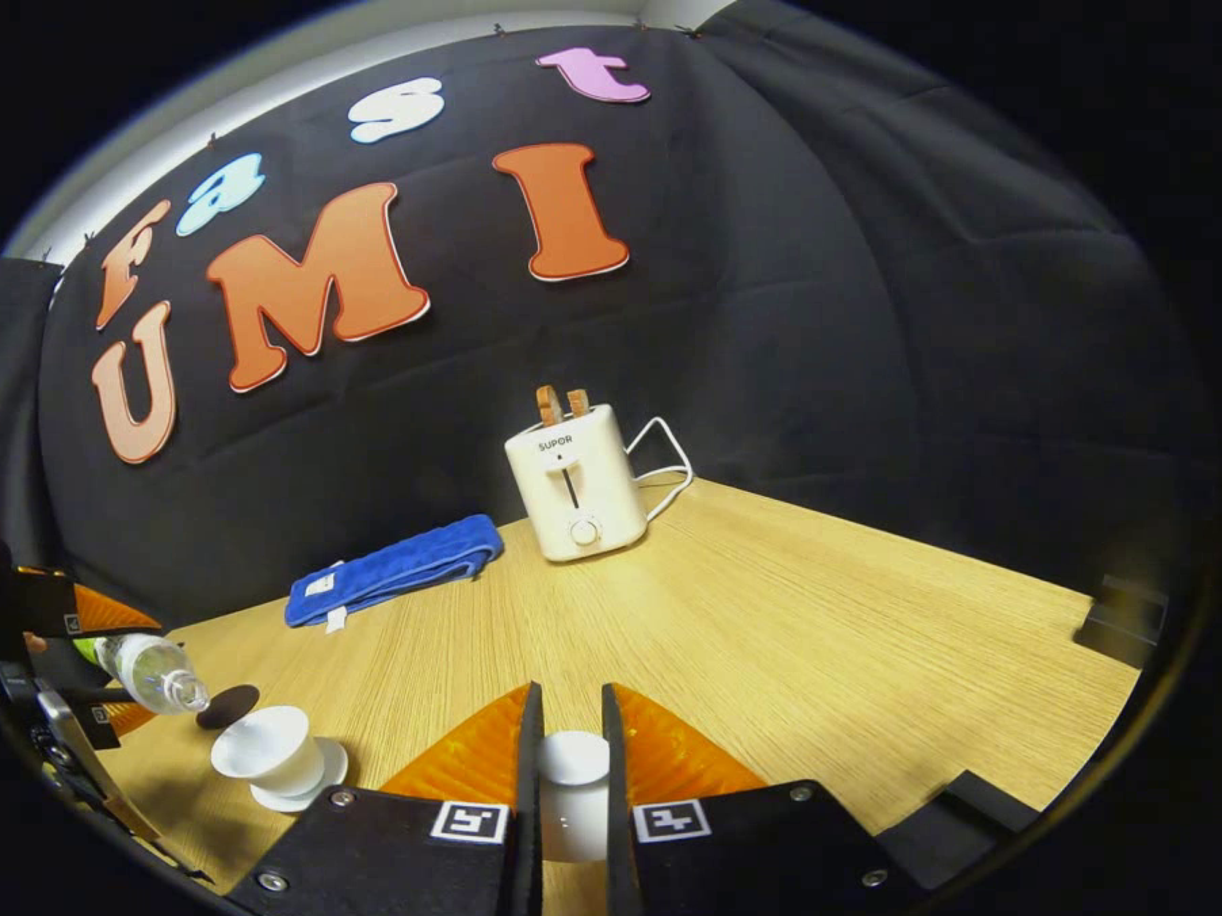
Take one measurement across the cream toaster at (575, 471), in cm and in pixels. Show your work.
Physical size ≈ 12.2 cm
Opposite edges: (518, 491), (624, 454)
Apparent size = √((624 - 518)² + (491 - 454)²) = 112 px
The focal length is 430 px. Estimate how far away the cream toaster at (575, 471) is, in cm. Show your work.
Distance = focal length × physical size / apparent size = 430 × 12.2 / 112 = 46.8 cm
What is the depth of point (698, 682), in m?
0.211
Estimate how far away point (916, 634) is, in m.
0.165
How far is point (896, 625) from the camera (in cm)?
18.1
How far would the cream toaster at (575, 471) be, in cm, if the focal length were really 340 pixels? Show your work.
Distance = focal length × physical size / apparent size = 340 × 12.2 / 112 = 37.0 cm
